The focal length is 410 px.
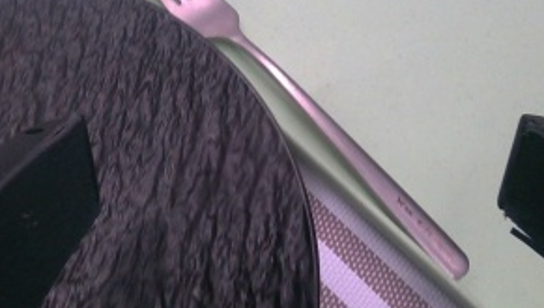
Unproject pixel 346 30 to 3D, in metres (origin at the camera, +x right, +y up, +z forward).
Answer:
(0.034, 0.057, 0.188)

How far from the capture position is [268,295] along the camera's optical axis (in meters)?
0.121

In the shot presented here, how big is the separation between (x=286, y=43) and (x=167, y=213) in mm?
94

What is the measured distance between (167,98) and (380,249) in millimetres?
97

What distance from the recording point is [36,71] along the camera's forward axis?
5.47 inches

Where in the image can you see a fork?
(316, 118)

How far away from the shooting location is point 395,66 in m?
0.185

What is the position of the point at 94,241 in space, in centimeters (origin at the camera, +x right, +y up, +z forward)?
(-5.4, -2.7, 12.3)

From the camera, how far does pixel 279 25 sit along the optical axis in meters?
0.183

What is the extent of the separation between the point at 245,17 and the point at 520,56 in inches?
5.25

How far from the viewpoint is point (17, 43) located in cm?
14.0

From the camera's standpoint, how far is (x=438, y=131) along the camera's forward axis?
6.92 inches

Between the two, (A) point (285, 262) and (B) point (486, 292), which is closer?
(A) point (285, 262)

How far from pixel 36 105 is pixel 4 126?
0.012 meters

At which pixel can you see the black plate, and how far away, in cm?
(157, 174), 13.3 cm

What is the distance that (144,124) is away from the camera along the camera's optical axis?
0.453ft

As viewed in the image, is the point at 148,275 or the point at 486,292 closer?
the point at 148,275

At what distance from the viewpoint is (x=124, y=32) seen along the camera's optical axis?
0.146 metres

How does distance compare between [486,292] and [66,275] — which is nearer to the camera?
[66,275]
